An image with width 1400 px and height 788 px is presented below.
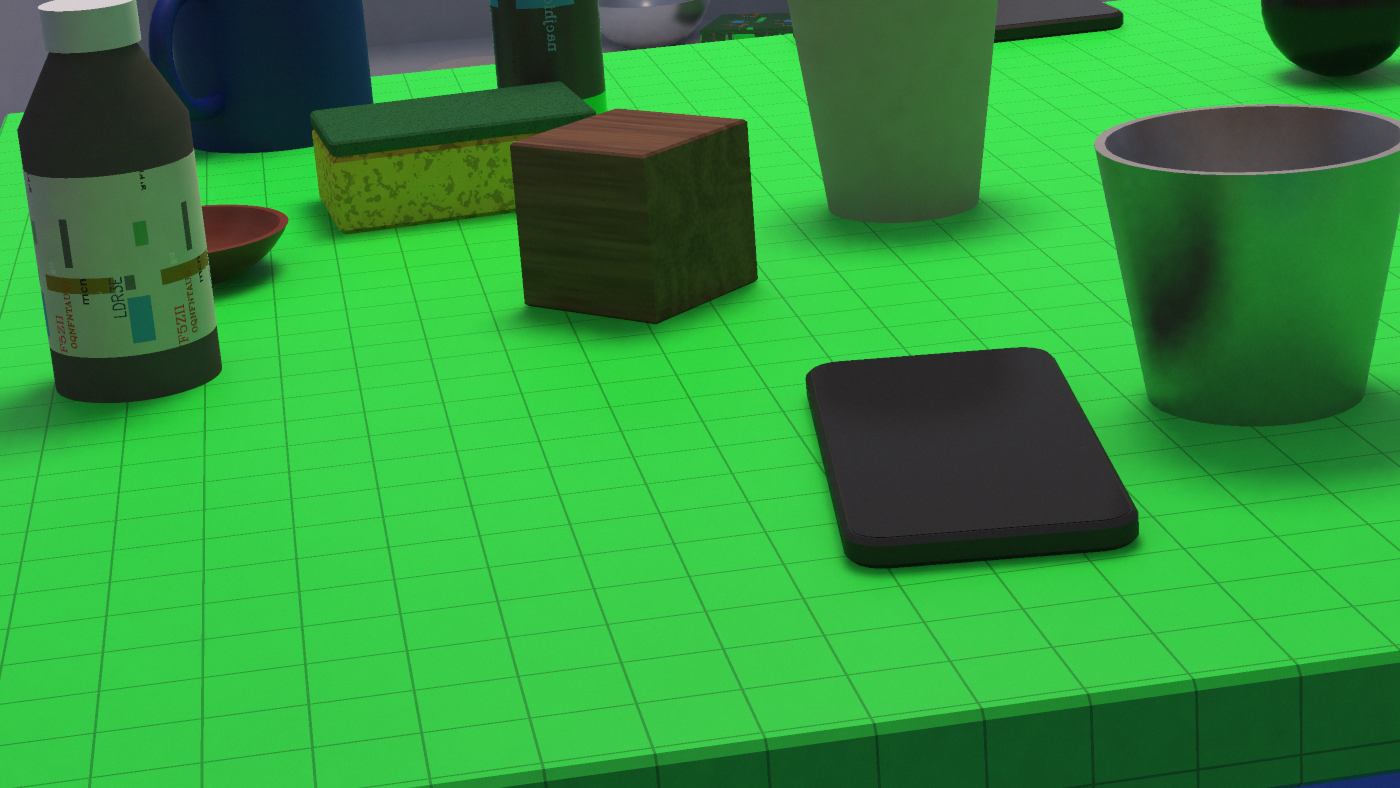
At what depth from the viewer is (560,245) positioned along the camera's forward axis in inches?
36.14

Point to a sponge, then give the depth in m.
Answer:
(431,154), 1.050 m

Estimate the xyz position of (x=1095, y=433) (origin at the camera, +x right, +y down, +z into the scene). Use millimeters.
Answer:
(108, 11, 747)

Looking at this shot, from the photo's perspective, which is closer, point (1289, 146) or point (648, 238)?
point (1289, 146)

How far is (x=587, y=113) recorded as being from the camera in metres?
1.061

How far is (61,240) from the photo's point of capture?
33.44 inches

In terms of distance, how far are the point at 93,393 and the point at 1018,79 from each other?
1.722 ft

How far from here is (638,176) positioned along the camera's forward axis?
88.9 cm

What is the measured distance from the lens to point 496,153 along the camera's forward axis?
105.6 centimetres

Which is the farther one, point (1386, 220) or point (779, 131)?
point (779, 131)

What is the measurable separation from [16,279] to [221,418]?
8.61 inches

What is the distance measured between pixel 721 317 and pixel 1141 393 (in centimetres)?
16.4

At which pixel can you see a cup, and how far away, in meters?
(1254, 255), 0.739 meters

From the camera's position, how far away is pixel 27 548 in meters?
0.740

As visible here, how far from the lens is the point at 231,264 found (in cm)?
97.9

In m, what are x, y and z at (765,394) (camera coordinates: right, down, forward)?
(0.020, 0.000, 0.823)

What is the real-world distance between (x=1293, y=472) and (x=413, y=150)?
43.4 cm

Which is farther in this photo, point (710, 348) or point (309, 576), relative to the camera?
point (710, 348)

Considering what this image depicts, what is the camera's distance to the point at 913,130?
3.258 feet
